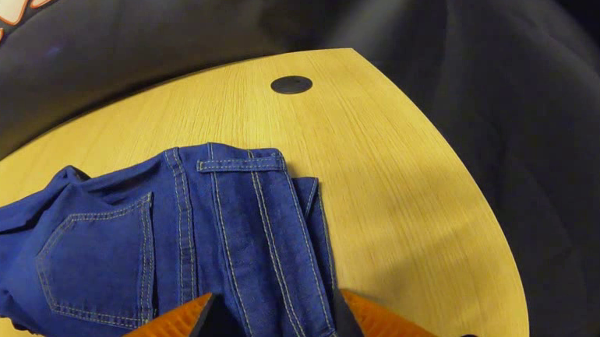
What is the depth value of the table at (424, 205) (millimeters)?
Depth: 167 mm.
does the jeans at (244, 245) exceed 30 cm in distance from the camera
nope
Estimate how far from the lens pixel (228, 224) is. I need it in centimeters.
Approximately 14.5 cm.
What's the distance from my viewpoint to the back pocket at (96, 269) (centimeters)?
11.8 cm from the camera.
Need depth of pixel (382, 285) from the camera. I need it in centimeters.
Depth: 12.8 cm.
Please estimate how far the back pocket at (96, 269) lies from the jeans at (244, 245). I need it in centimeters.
approx 11.6 cm
